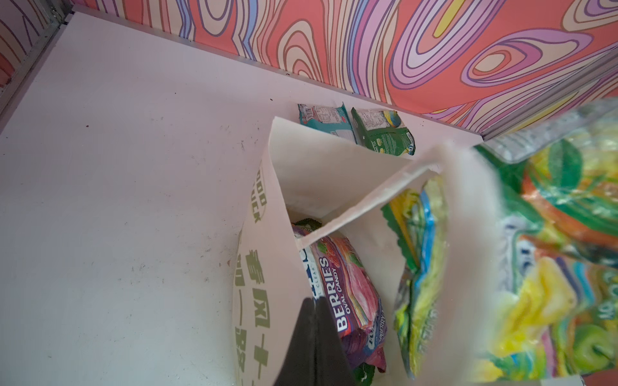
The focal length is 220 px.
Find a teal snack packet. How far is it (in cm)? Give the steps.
Position in the image: (324, 118)
Edge pixels: (298, 105), (350, 124)
Apparent size = sqrt((350 - 298)^2 + (124 - 105)^2) = 55 px
Real size: about 12.7 cm
Distance from the camera = focal length * real size / apparent size = 220 * 12.7 / 55 = 50.8 cm
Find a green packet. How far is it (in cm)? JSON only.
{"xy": [387, 137], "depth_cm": 52.2}
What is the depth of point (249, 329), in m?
0.148
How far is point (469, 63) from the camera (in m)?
0.572
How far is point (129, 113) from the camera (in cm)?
35.7
